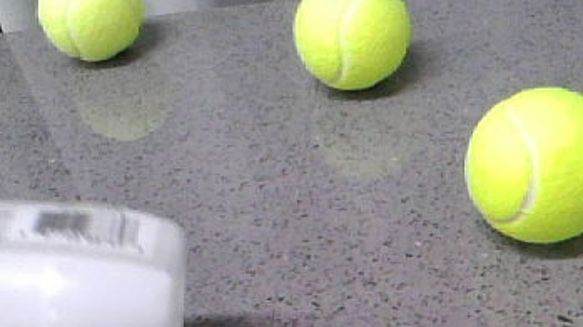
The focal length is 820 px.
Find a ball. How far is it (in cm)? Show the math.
Pixel: (548, 155)
Edge pixels: (546, 89), (546, 242)
Span in pixels = 242 − 89 = 153 px
Real span ≈ 6.4 cm
Distance from the camera = focal length × real span ÷ span in pixels = 820 × 6.4 ÷ 153 = 34.3 cm
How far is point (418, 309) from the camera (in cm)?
34.8
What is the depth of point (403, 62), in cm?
52.1
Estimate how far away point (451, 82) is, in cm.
49.1
